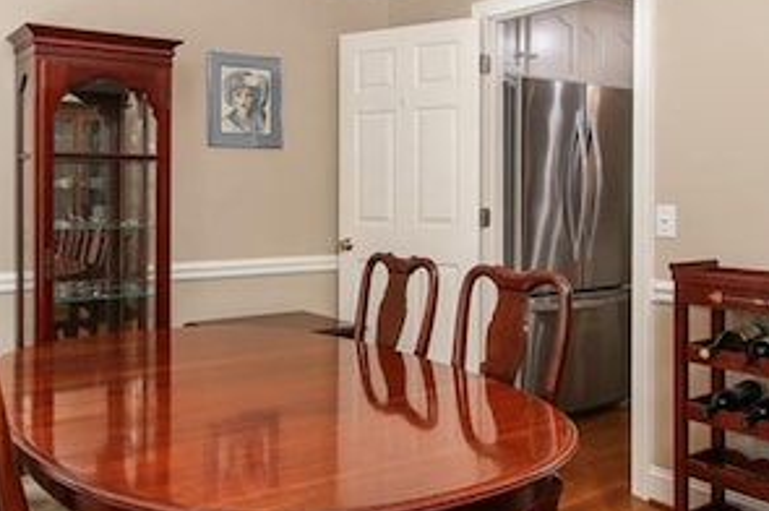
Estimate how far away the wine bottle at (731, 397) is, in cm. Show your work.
Opposite edges: (708, 400), (763, 394)
True span ~ 18.0 cm
Span in pixels = sqrt((763 - 708)**2 + (400 - 394)**2) = 55 px
Focal length ~ 810 px
Depth = focal length * true span / span in pixels = 810 * 18.0 / 55 = 265.1 cm
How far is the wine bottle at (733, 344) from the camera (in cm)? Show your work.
Opposite edges: (694, 346), (762, 337)
True span ~ 22.3 cm
Span in pixels = sqrt((762 - 694)**2 + (346 - 337)**2) = 69 px
Depth = focal length * true span / span in pixels = 810 * 22.3 / 69 = 261.8 cm
